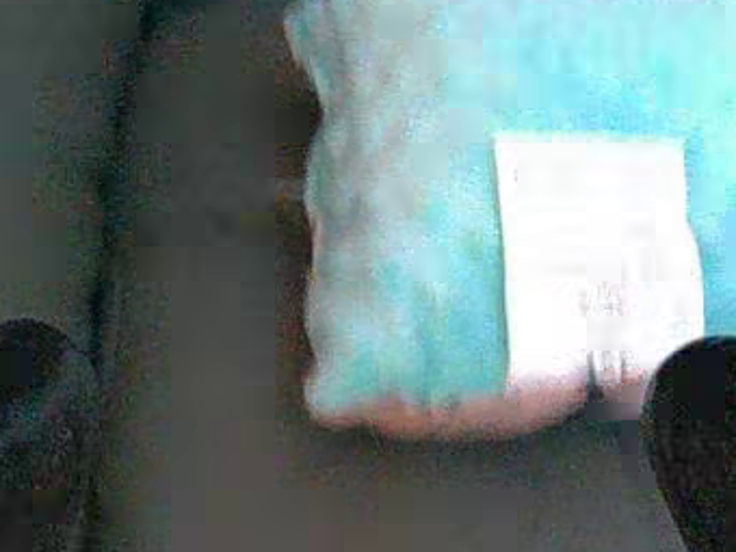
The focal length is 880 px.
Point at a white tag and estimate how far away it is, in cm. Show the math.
Pixel: (600, 252)
Opposite edges: (593, 135), (609, 388)
Apparent size = √((609 - 593)² + (388 - 135)²) = 254 px
Physical size ≈ 6.5 cm
Depth = focal length × physical size / apparent size = 880 × 6.5 / 254 = 22.5 cm
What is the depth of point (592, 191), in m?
0.219
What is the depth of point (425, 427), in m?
0.226
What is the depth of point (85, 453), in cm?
10.1
